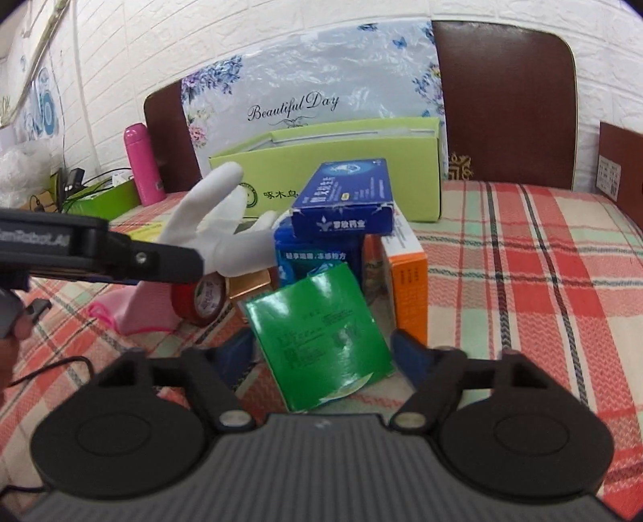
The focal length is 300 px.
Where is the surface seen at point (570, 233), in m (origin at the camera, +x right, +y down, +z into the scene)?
(0.254, -0.027, 0.227)

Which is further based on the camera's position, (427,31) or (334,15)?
(334,15)

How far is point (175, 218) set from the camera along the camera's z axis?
0.555 ft

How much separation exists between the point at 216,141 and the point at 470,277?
514mm

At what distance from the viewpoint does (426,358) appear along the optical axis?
0.304 ft

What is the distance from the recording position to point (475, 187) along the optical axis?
34.7 cm

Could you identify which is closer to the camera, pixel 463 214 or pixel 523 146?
pixel 463 214

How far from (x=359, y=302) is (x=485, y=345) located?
9.2 centimetres

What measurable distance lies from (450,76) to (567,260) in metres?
0.29

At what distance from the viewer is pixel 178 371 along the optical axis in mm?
78

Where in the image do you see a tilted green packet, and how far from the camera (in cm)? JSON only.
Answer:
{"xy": [321, 337], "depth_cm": 12.8}

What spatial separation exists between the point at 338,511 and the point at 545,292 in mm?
223

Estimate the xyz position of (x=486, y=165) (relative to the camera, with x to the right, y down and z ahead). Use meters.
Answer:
(0.240, -0.138, 0.374)

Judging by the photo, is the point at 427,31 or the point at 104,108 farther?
the point at 104,108

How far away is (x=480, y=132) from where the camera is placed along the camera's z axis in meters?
0.35

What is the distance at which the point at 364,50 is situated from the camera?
35.3cm

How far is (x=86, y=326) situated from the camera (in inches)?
9.09

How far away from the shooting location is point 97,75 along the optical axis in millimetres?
578
